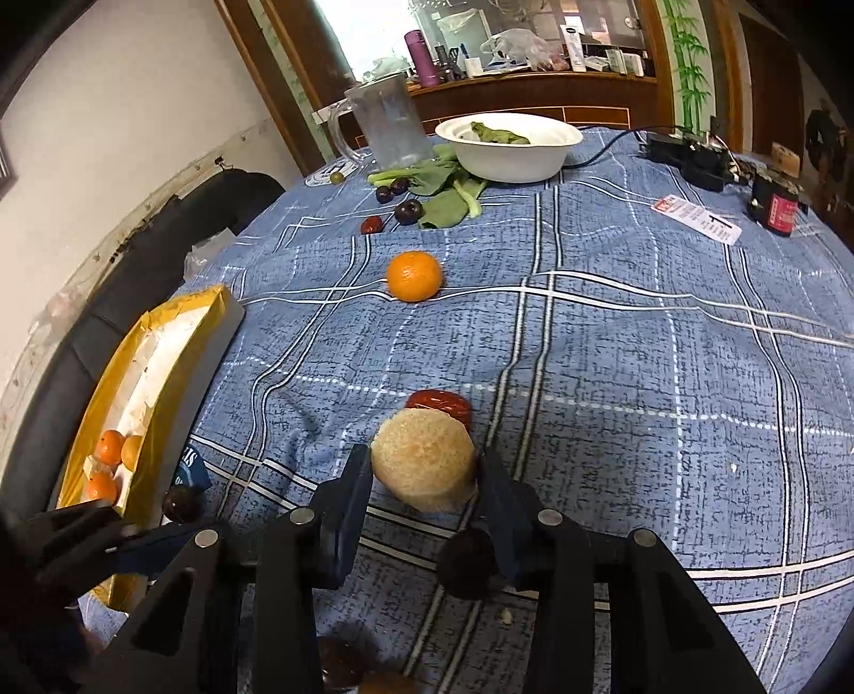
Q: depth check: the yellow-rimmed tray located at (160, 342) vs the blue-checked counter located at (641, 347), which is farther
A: the yellow-rimmed tray
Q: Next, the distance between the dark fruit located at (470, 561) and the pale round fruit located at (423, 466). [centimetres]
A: ~3.8 cm
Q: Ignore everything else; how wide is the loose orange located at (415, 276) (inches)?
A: ~1.4 in
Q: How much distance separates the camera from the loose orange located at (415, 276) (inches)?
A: ~7.8 in
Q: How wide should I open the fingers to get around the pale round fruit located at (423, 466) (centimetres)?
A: ~3.7 cm
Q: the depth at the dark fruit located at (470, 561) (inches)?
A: ~3.8 in
